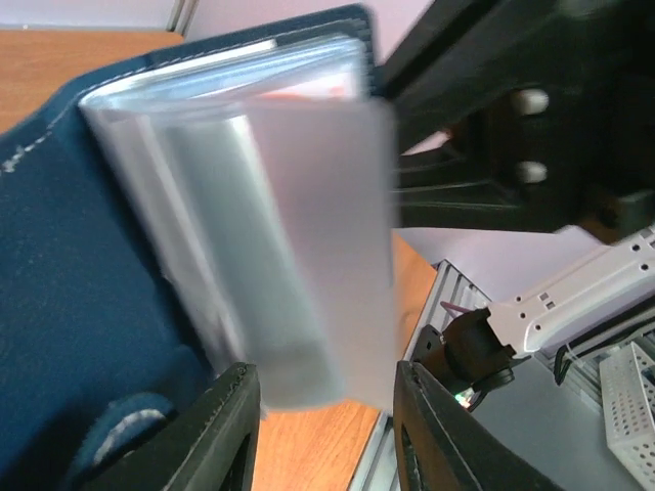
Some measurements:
Prompt: distance camera pixel (163, 27)
A. 1.148 meters
B. 1.673 meters
C. 0.788 meters
Response: C

Prompt: Estimate the true distance between pixel (485, 145) and pixel (599, 118).
A. 0.034 meters
B. 0.015 meters
Response: A

Prompt: Along the viewing direction, how far away is pixel (162, 102)?
A. 0.061 meters
B. 0.137 meters
C. 0.091 meters
Response: C

Prompt: What's the camera depth reading for pixel (599, 118)?
A. 0.458 meters
B. 0.274 meters
C. 0.163 meters
D. 0.098 meters
Response: D

